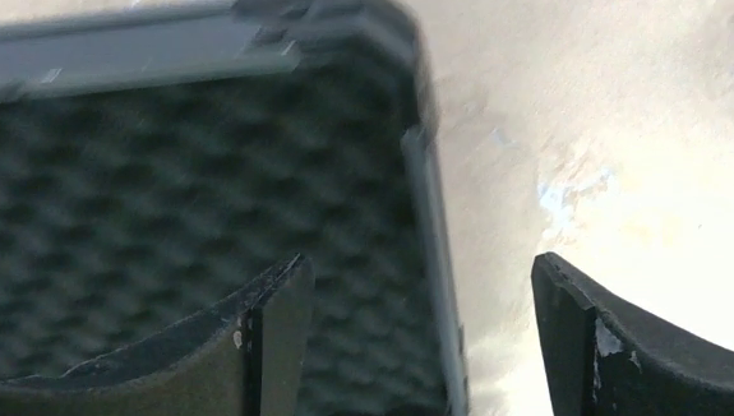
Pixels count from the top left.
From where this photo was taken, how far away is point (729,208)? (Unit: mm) 276 millimetres.
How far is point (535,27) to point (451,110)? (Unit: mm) 64 millimetres.
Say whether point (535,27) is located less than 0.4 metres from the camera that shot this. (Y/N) Y.
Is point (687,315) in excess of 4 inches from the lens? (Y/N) Y.
